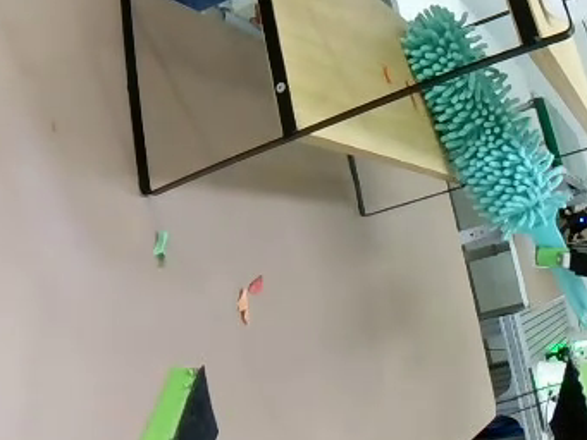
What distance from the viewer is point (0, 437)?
1.187 feet

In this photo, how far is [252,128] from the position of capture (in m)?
0.72

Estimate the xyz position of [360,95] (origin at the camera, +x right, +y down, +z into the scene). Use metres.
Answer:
(0.060, -0.113, 0.551)

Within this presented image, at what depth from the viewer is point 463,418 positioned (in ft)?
3.31

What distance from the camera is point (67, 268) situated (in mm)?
454

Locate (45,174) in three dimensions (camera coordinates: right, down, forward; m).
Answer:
(-0.194, -0.035, 0.460)

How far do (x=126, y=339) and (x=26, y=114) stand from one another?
0.20 m

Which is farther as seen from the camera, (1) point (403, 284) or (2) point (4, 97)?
(1) point (403, 284)

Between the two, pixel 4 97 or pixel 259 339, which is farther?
pixel 259 339

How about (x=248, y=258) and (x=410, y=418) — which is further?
(x=410, y=418)

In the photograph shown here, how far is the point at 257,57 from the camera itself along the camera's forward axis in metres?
0.78

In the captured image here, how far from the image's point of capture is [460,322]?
1131mm

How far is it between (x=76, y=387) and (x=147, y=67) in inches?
12.44

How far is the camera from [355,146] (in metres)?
0.52

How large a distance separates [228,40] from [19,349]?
46.3 centimetres

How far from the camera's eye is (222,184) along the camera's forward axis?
25.42 inches

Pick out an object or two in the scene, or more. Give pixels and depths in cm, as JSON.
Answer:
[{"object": "shelf", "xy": [321, 36], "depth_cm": 52.1}]

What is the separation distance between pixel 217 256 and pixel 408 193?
0.56m
